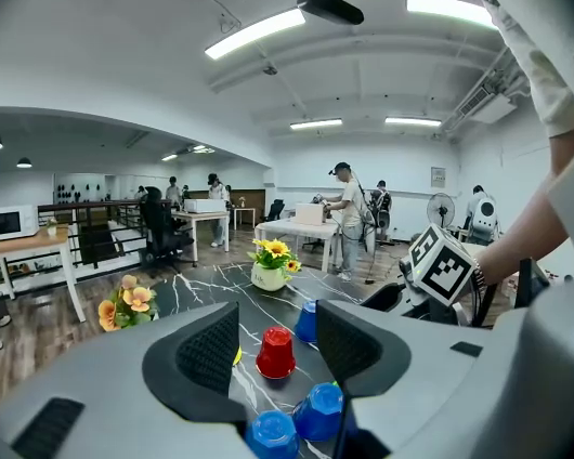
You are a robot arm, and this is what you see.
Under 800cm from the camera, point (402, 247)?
Yes

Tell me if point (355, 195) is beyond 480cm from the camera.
No

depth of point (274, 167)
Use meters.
Roughly 5.524m

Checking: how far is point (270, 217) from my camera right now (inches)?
Roughly 201.8in

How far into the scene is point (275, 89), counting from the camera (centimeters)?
Roughly 301.7cm

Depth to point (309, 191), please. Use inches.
Roughly 206.4in

